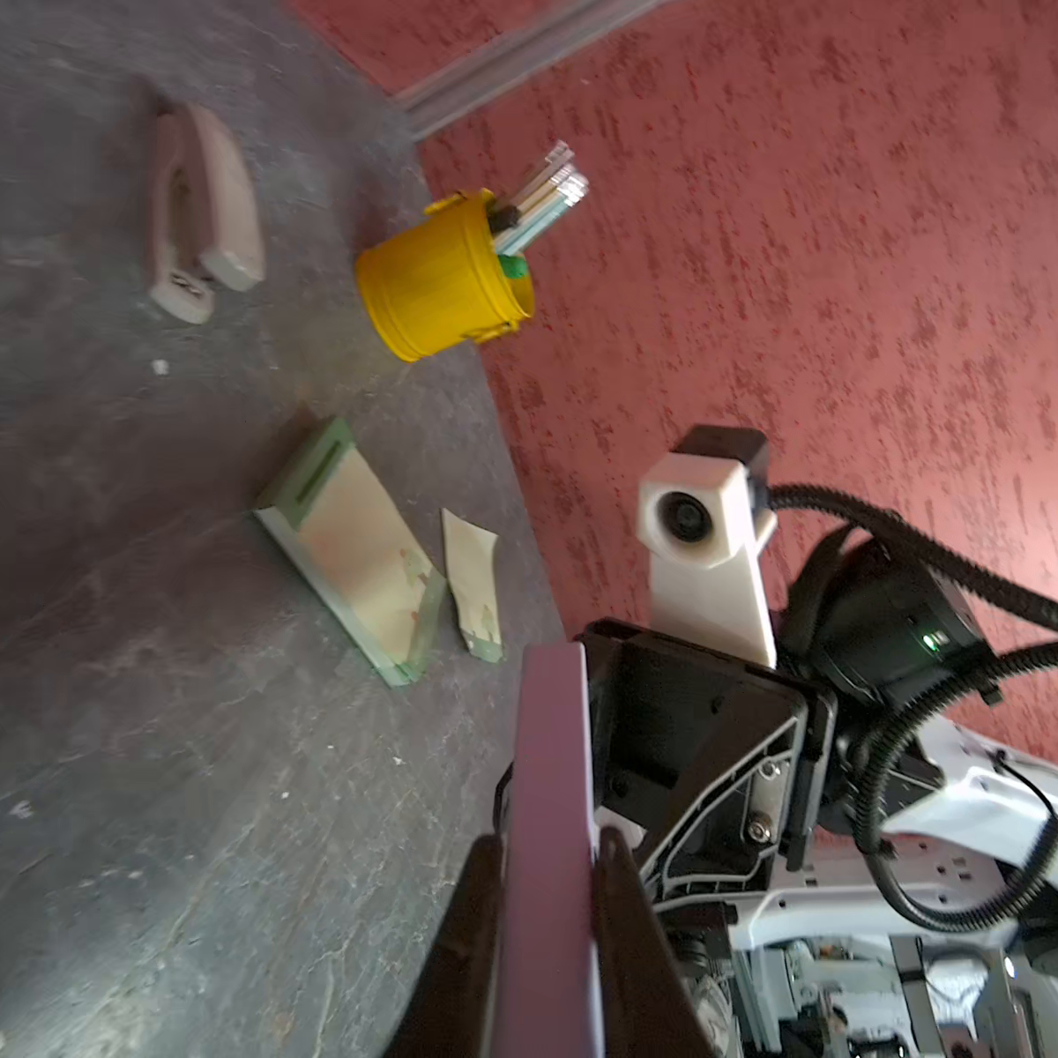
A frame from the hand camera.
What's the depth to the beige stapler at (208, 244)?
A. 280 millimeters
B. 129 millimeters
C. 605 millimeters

A.

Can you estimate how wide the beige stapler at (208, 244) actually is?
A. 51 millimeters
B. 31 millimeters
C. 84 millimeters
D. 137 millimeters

A.

